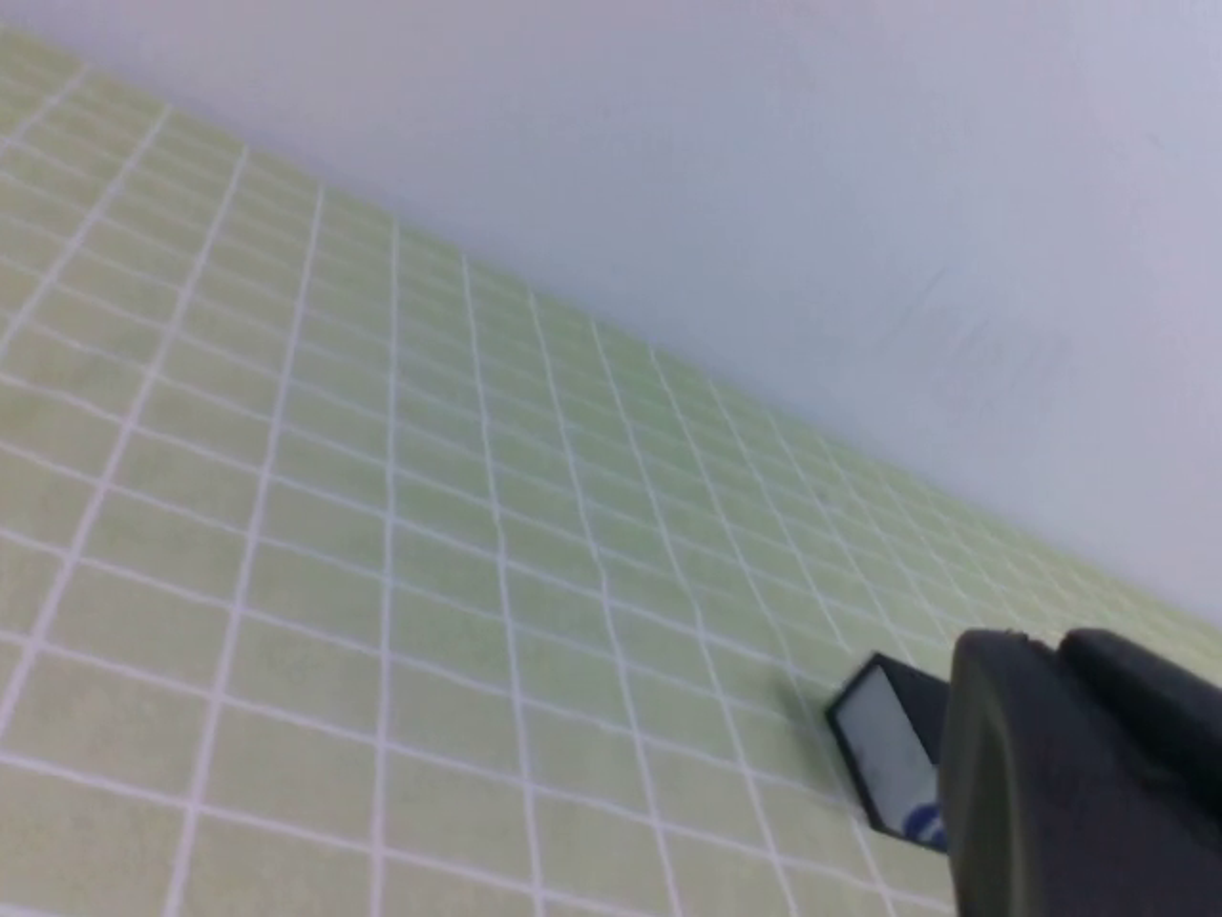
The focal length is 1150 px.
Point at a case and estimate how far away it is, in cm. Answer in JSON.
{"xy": [883, 747], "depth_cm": 46.2}
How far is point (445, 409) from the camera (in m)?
0.560
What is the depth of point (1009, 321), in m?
0.836
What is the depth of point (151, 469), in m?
0.396
